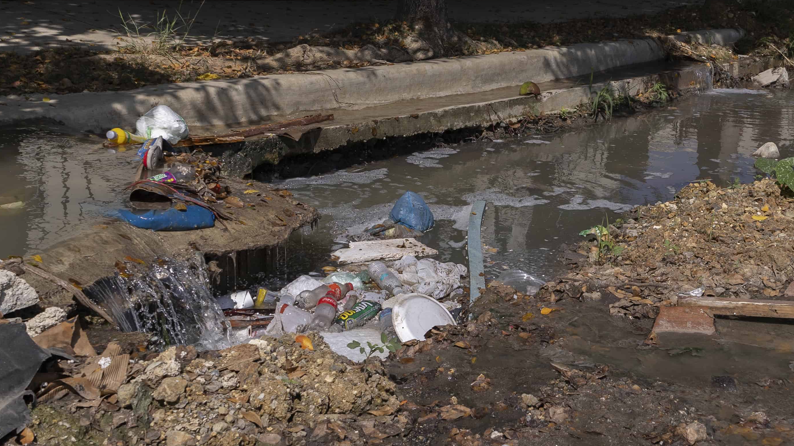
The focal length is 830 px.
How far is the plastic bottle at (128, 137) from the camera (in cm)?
561.7
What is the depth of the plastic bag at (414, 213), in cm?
575.8
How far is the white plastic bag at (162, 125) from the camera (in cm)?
579.3
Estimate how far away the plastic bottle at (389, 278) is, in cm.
487.5
